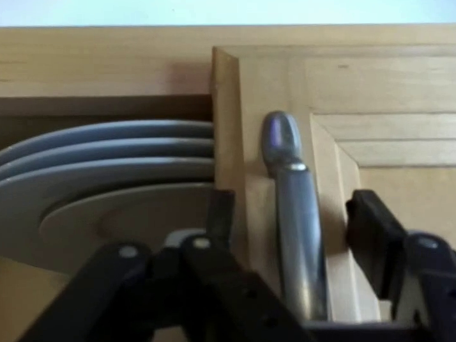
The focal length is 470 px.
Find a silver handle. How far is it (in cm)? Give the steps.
Pixel: (301, 257)
Edge pixels: (277, 219), (319, 213)
Size in the image = √((319 - 277)² + (219 - 213)²) = 42 px
Physical size ≈ 1.3 cm
Depth = focal length × physical size / size in the image = 470 × 1.3 / 42 = 14.5 cm
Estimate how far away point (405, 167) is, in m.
0.191
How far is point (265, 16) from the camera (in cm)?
62.5
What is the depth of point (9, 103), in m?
0.220
